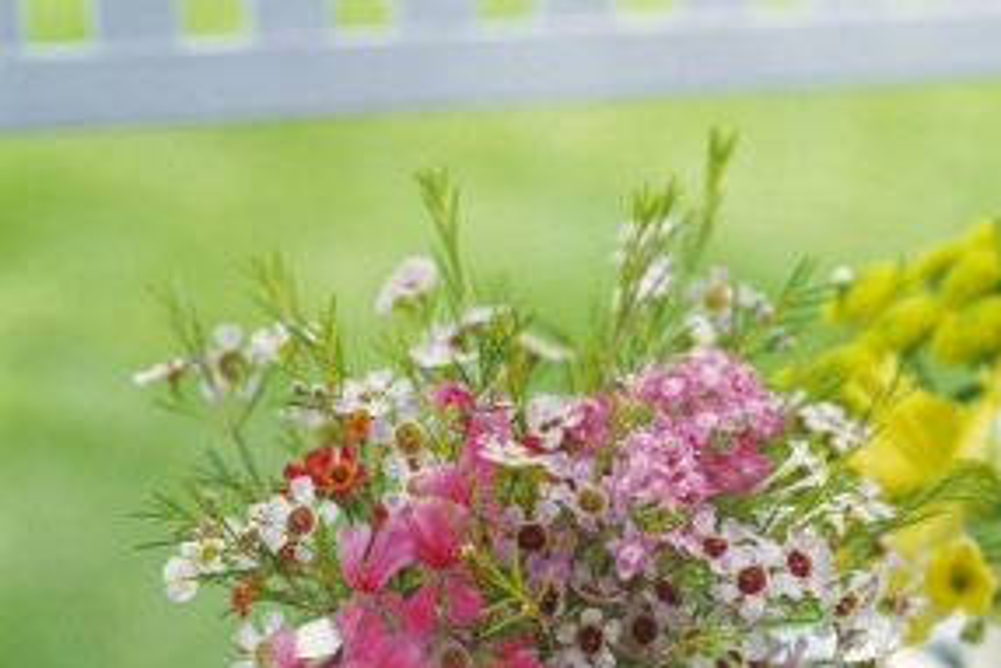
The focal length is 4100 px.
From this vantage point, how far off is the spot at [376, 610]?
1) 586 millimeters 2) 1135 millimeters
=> 2
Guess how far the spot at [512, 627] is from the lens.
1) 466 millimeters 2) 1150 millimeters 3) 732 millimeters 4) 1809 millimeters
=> 2
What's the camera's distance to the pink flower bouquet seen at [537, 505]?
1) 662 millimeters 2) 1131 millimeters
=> 2
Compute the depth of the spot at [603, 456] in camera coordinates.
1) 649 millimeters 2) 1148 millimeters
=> 2
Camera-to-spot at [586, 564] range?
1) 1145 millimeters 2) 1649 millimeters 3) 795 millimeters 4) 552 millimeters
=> 1
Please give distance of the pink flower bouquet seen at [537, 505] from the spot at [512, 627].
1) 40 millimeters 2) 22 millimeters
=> 1
